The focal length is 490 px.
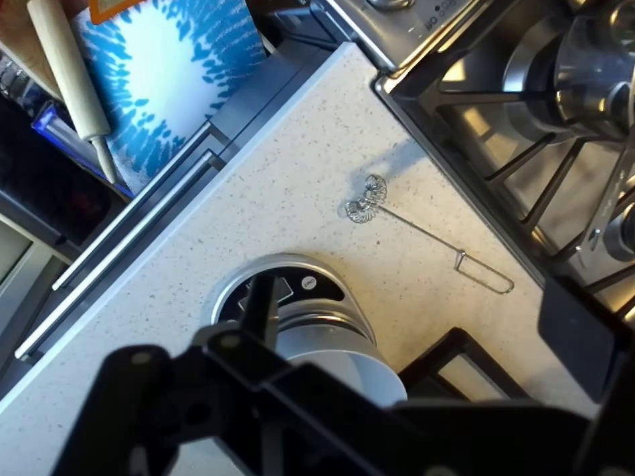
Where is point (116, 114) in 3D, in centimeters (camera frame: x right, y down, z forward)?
(-39.4, -24.2, 95.8)

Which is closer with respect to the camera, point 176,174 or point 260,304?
point 260,304

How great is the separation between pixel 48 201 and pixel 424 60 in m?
0.856

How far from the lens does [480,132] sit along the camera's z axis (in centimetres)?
51.0

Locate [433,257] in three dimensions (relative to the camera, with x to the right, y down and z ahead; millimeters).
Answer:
(126, 21, 536)

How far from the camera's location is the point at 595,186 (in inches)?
21.85

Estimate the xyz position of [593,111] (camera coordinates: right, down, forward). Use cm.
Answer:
(22.8, -10.5, 41.0)

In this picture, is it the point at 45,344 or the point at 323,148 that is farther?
the point at 45,344

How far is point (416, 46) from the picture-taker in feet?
1.364

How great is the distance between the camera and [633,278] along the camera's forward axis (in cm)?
61.2

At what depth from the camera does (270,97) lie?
586 millimetres

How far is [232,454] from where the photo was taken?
0.110 m

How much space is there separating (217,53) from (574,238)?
0.688 meters

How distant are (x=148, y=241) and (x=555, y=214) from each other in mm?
450

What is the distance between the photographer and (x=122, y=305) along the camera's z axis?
487 millimetres

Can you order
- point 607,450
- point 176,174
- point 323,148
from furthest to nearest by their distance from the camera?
point 176,174
point 323,148
point 607,450

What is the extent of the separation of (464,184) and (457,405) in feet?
1.391

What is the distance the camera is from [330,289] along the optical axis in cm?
50.6

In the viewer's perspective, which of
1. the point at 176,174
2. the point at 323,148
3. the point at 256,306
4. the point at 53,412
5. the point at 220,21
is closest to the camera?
the point at 256,306

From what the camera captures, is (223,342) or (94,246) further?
(94,246)

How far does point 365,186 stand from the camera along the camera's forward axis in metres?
0.485

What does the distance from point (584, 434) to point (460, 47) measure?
1.330 ft

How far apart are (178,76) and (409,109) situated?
0.625 metres
